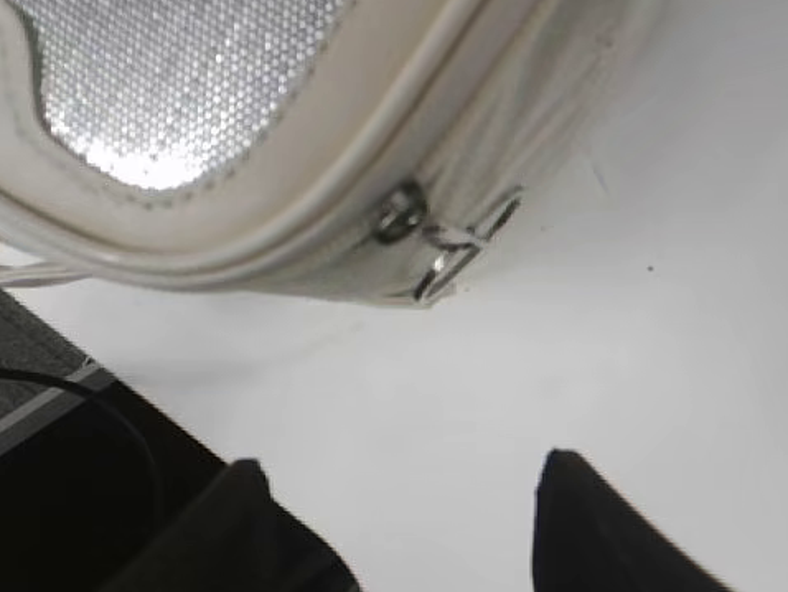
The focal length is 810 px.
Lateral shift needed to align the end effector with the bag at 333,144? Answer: 9 mm to the left
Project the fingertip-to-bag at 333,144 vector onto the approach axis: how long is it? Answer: 14 mm
